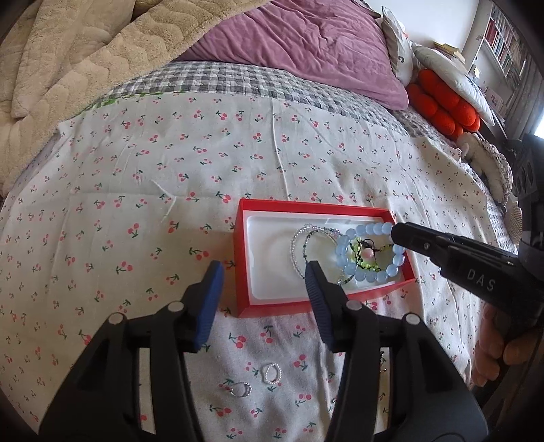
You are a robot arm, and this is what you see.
the camera and point [270, 378] more than 4 inches apart?

yes

Estimate the camera's range to point [390, 105]. [inches] Number only.

22.0

What's the 3D distance point [270, 378] to point [193, 170] (inches)? Number only.

9.3

depth check: point [164, 192] vs point [311, 340], which is farther

point [164, 192]

i need the depth for point [178, 295]
[inches] Number only.

6.4

Distance from point [439, 252] to point [390, 105] (inches)? Number only.

27.1

What depth does the camera see point [439, 252] at (inches)? Number only.

4.1

